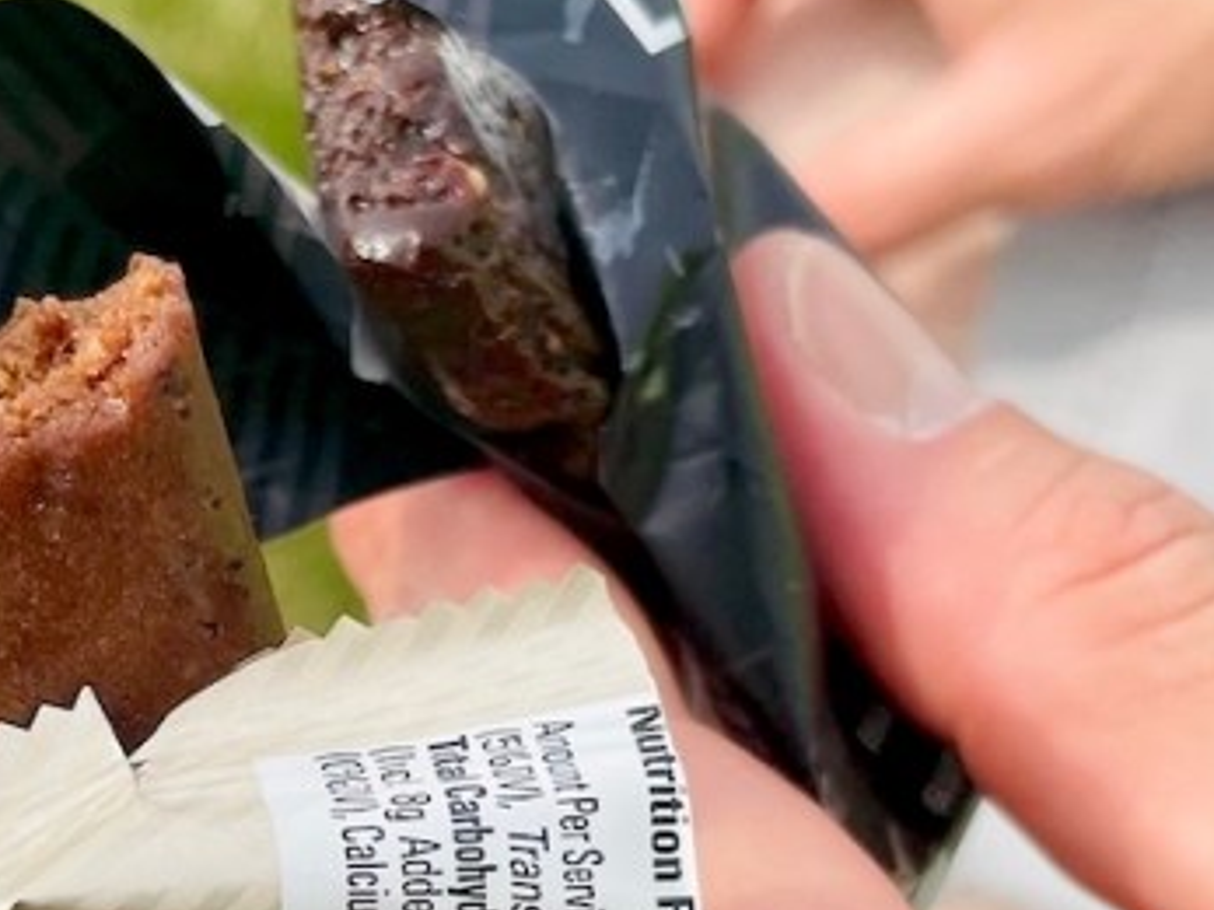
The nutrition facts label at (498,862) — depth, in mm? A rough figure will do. 202 mm
